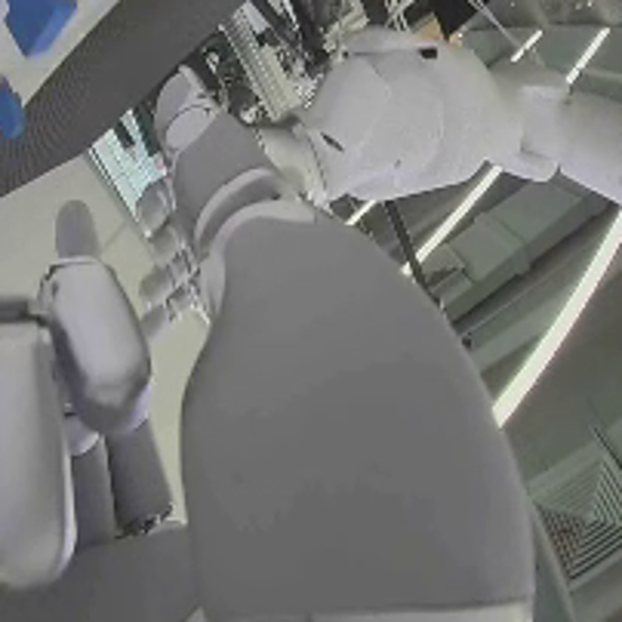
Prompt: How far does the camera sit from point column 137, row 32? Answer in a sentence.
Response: Its depth is about 31.9 cm.

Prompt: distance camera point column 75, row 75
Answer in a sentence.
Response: I'd say 28.8 cm.

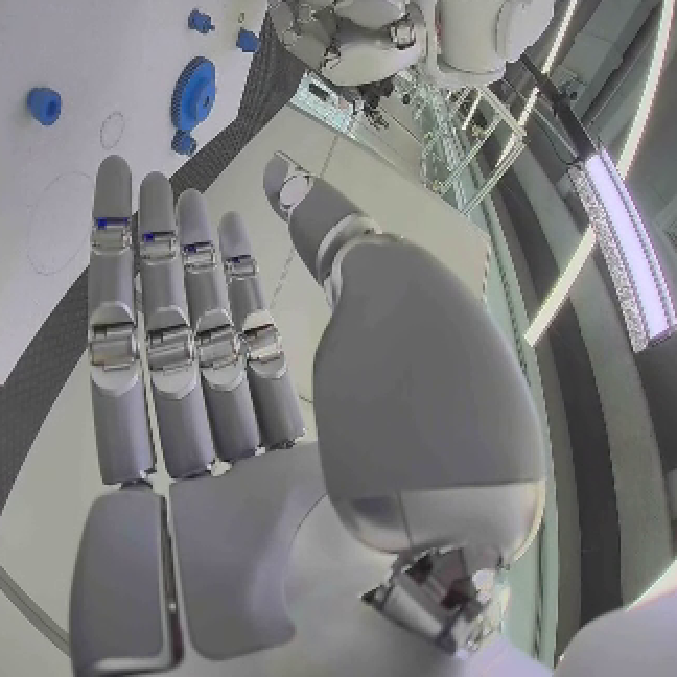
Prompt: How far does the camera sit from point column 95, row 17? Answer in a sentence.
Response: Its depth is about 7.0 cm.

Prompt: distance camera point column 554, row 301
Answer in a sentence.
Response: I'd say 137.0 cm.

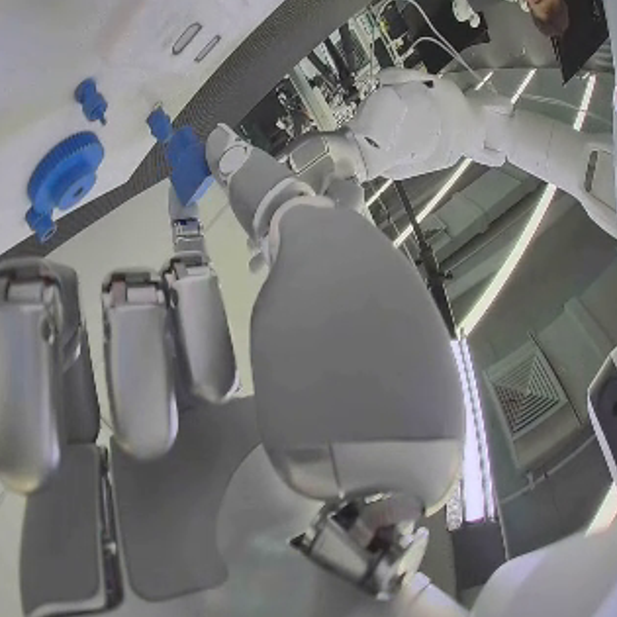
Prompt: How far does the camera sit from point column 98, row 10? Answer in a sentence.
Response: Its depth is about 5.4 cm.

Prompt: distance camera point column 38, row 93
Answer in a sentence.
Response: I'd say 5.7 cm.

